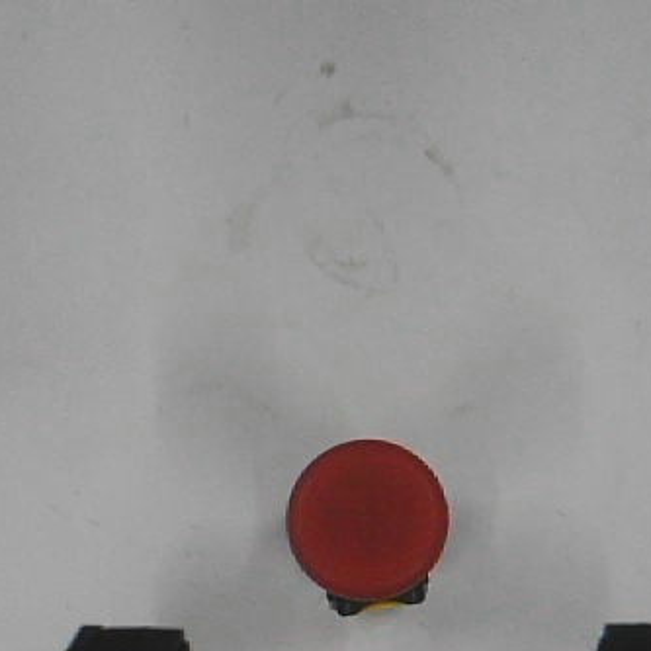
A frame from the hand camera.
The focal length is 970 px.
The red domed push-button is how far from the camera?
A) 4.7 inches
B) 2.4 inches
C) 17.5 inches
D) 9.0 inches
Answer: D)
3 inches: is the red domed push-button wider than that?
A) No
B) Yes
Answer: A)
